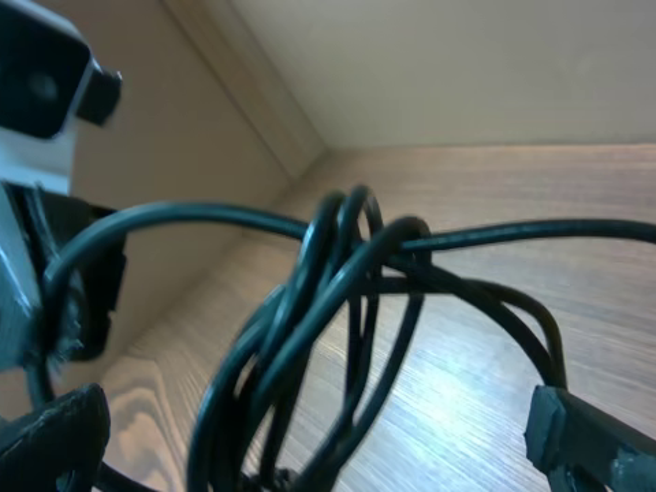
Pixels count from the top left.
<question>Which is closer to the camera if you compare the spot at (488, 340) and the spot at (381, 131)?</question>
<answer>The spot at (488, 340) sits closer.</answer>
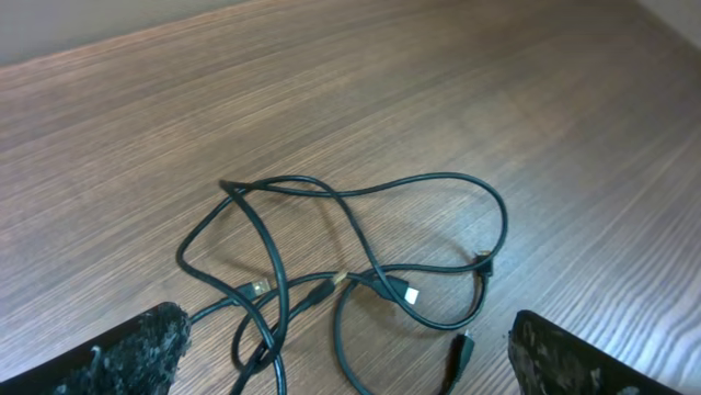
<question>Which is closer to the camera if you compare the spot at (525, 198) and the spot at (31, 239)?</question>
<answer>The spot at (31, 239) sits closer.</answer>
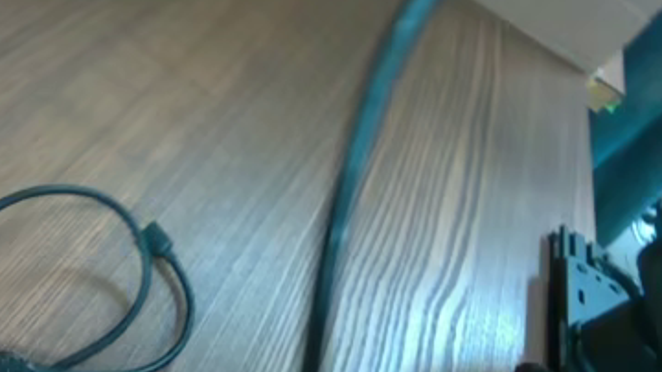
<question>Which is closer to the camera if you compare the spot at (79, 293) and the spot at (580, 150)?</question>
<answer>The spot at (79, 293) sits closer.</answer>
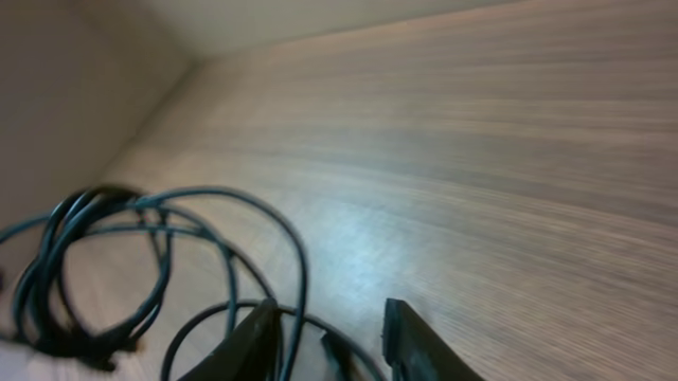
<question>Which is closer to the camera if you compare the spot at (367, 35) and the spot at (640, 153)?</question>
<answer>The spot at (640, 153) sits closer.</answer>
